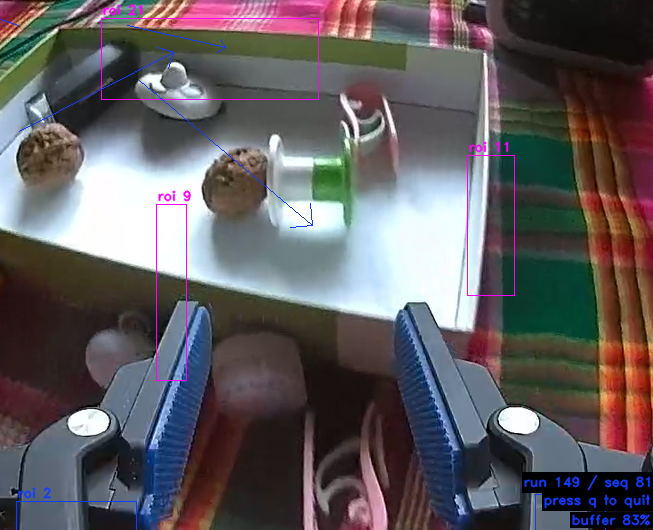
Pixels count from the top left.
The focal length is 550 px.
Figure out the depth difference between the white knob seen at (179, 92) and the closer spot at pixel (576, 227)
33 millimetres farther.
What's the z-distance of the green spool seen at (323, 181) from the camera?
198 millimetres, roughly.
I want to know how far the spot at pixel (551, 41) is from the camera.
It's 263 millimetres away.
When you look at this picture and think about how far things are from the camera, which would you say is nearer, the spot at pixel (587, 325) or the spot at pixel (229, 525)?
The spot at pixel (229, 525), by the look of it.
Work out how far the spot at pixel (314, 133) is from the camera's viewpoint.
It's roughly 247 millimetres from the lens.
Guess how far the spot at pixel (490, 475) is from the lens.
The spot at pixel (490, 475) sits about 77 millimetres away.
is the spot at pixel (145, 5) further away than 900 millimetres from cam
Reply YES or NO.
NO
